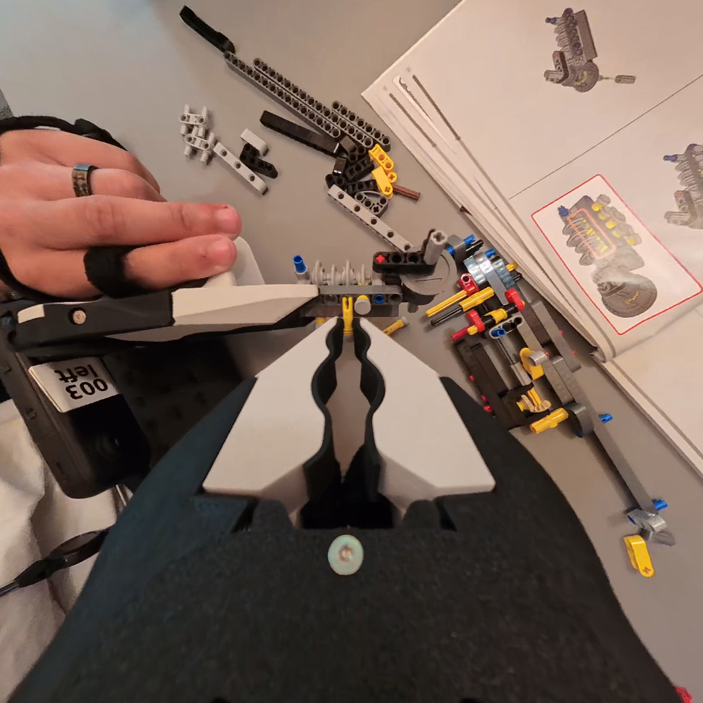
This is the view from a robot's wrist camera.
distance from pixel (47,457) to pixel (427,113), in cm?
32.7
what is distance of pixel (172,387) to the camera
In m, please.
0.226
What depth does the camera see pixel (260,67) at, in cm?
23.1
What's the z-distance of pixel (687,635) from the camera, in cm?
19.4
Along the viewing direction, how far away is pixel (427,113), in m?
0.219
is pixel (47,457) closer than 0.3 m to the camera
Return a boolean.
True
